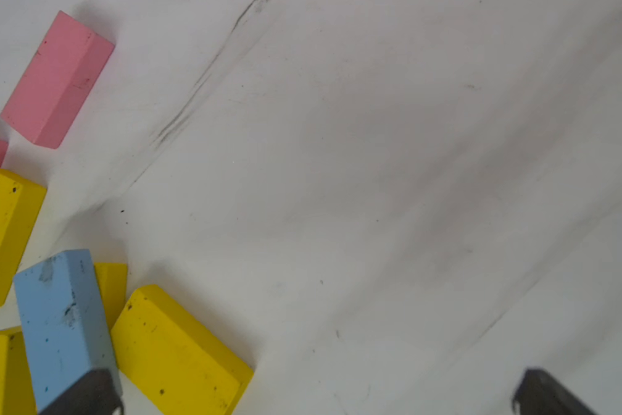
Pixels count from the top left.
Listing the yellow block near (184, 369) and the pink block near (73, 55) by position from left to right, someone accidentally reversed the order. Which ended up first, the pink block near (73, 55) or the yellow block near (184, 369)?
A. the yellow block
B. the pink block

A

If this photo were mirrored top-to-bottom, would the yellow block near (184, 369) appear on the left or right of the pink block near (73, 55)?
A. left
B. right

B

